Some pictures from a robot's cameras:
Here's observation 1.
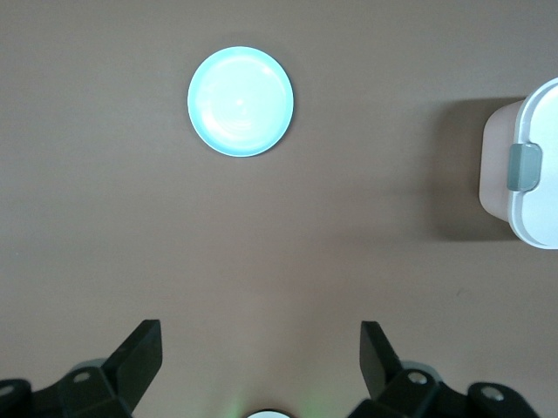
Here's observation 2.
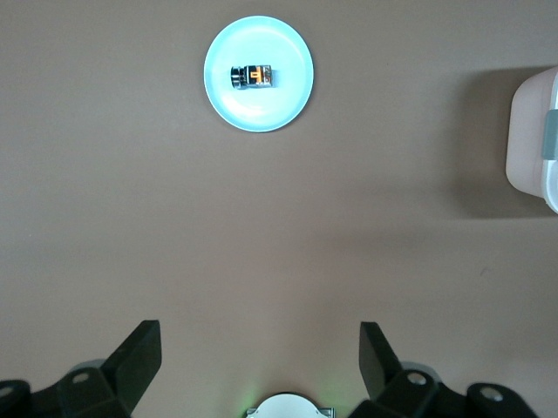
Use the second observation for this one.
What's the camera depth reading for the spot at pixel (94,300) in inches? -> The camera is 27.1in from the spot at pixel (94,300).
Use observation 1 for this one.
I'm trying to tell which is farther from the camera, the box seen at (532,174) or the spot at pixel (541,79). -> The spot at pixel (541,79) is deeper.
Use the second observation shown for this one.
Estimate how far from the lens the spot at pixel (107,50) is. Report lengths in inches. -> It's about 23.1in away.
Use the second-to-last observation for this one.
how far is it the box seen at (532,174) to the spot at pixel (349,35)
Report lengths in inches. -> About 14.2in, straight-line.
